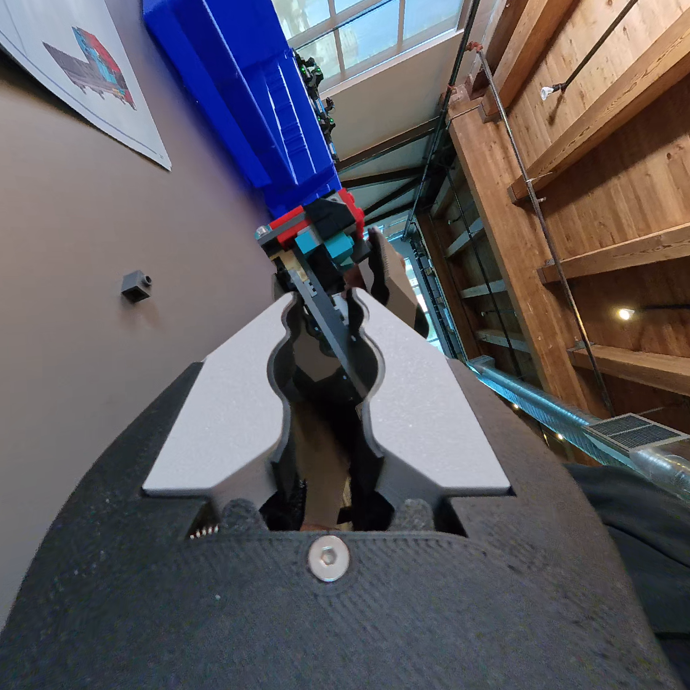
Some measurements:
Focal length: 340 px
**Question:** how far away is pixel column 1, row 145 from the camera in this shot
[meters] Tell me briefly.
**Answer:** Relative to the camera, pixel column 1, row 145 sits at a depth of 0.104 meters.

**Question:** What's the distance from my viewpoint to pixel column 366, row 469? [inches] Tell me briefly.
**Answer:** Pixel column 366, row 469 is at a depth of 3.1 inches.

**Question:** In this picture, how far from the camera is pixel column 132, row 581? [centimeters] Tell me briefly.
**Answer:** The camera is separated from pixel column 132, row 581 by 4.8 centimeters.

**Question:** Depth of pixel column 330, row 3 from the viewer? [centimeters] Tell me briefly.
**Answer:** In this image, the depth of pixel column 330, row 3 is roughly 289.2 centimeters.

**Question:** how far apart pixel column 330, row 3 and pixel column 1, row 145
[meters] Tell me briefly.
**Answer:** Measured in 3D, the distance from pixel column 330, row 3 to pixel column 1, row 145 is 4.108 meters.

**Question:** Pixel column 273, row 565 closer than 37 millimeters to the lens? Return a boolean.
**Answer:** false

